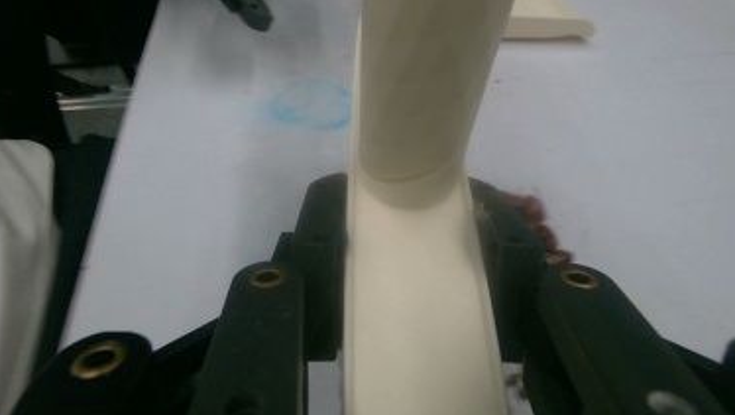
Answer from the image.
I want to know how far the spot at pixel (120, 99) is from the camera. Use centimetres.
The camera is 118.7 cm from the spot at pixel (120, 99).
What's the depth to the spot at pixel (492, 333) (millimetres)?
The depth is 75 mm.
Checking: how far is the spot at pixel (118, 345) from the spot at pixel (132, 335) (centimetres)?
My estimate is 0.2 cm.
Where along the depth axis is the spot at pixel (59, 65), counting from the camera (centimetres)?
It's 126.4 cm away.
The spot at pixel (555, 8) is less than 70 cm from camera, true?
yes
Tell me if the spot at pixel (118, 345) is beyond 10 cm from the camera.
no
